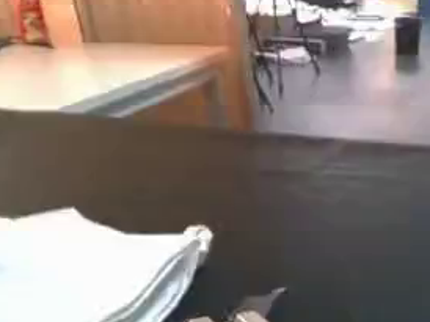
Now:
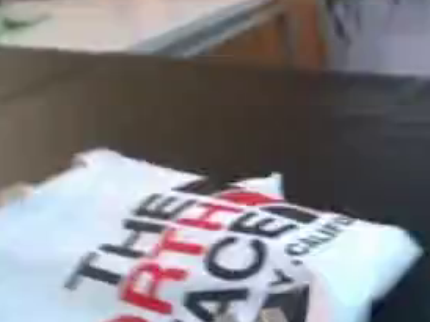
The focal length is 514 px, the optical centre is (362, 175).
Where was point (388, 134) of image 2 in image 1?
[315, 186]
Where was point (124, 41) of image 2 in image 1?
[54, 102]
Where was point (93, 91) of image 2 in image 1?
[26, 148]
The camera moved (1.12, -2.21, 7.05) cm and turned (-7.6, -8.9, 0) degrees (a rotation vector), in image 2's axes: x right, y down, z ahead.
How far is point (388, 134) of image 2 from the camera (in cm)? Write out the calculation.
In image 1: (315, 186)
Lens distortion: small
Without the rotation = (315, 186) rotated by (7.6, 8.9, 0) degrees = (395, 117)
Shift in y = 117 - 134 = -17 px
Pixels from centre = 117 - 175 = -58 px
Depth = (focal length · move down - pixels from centre · move ahead) / shift = (514 · (-2.21) - (-58) · 7.05) / (-17) = (-1135.94 - (-408.9)) / (-17) = -727.04 / (-17) = 42.8 cm
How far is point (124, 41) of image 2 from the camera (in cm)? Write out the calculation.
In image 1: (54, 102)
Lens distortion: too large to triangulate
Estimated depth ≈ 94.5 cm
